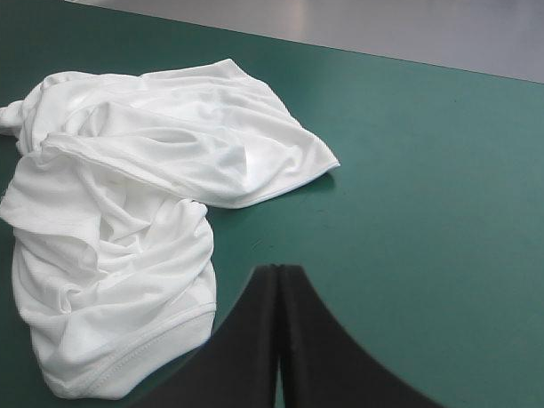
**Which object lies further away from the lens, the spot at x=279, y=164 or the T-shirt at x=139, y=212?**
The spot at x=279, y=164 is the more distant one.

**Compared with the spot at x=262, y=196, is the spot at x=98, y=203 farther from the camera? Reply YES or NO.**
NO.

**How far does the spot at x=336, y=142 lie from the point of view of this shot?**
Approximately 0.521 metres.

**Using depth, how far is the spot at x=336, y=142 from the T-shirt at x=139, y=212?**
The distance is about 0.255 metres.

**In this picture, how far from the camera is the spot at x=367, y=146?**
Roughly 0.519 metres from the viewpoint.

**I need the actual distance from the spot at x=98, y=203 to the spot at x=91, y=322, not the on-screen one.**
About 0.095 metres.

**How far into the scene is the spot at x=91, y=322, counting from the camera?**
It's about 0.288 metres away.

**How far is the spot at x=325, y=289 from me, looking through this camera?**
Its depth is about 0.354 metres.

